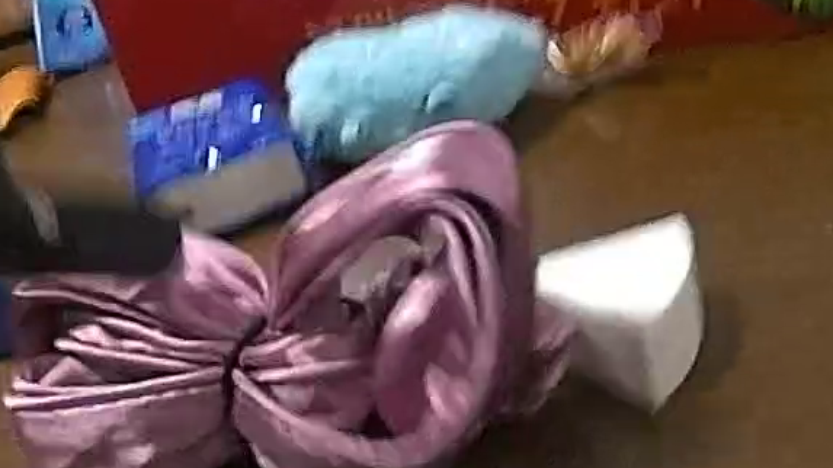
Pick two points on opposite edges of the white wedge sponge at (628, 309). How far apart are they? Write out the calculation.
Actual size ≈ 3.9 cm
Edge pixels: (607, 237), (658, 408)
Size in the image = √((658 - 607)² + (408 - 237)²) = 178 px
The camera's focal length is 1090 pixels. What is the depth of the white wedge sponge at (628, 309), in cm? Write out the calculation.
Distance from the camera = focal length · actual size / size in the image = 1090 · 3.9 / 178 = 23.9 cm
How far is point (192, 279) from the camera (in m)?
0.209
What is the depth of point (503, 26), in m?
0.354
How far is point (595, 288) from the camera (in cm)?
22.2
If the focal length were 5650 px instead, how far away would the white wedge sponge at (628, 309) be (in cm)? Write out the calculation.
Distance from the camera = focal length · actual size / size in the image = 5650 · 3.9 / 178 = 123.8 cm
